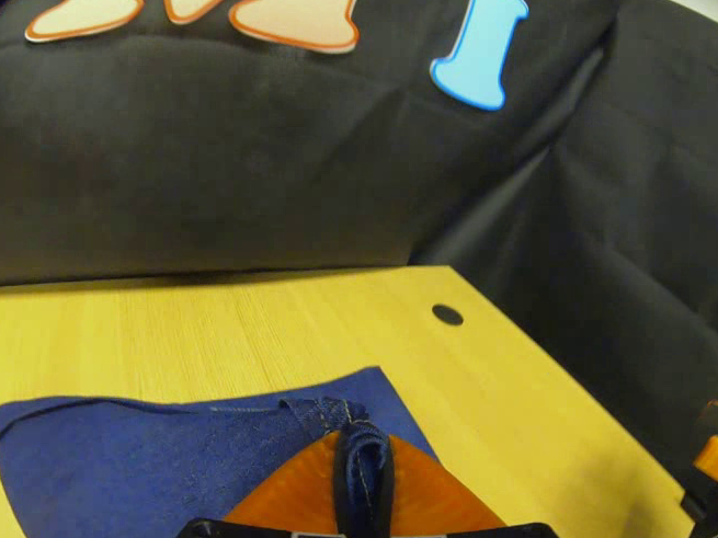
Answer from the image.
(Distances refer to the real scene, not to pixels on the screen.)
distance from pixel column 128, row 231 to pixel column 636, row 270? Roughly is fine. Say it as you would aloud. Eighty-nine centimetres.
Find the distance between pixel column 211, row 187 and the camera. Roughly is fine. Say it as you would aloud. Thirty-eight centimetres.
Which is closer to the camera if you compare pixel column 128, row 231 and pixel column 550, row 458? Pixel column 550, row 458.
What is the depth value of pixel column 125, row 218? Roughly is fine. Say it as you would aloud. Thirty-four centimetres.
What's the depth to pixel column 545, row 492? Roughly is fine. Say it as you would aloud. Twenty-five centimetres.
How far off is pixel column 271, row 204 from whoever took this picture? Roughly is fine. Say it as you would aloud. Forty-four centimetres.
